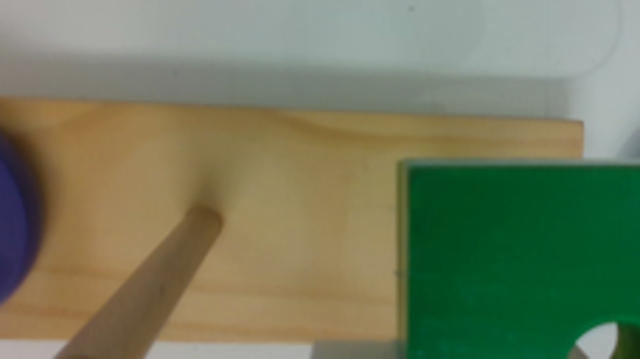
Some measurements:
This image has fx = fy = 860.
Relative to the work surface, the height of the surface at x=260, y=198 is 20 millimetres.
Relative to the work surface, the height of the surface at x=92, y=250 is 21 millimetres.
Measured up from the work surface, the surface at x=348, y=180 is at 20 millimetres.
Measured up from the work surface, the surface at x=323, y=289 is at 20 millimetres.
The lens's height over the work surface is 329 millimetres.
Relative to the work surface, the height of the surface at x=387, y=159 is 20 millimetres.
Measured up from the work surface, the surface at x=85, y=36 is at 0 millimetres.
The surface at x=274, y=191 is 20 millimetres above the work surface.
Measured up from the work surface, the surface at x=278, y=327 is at 20 millimetres.
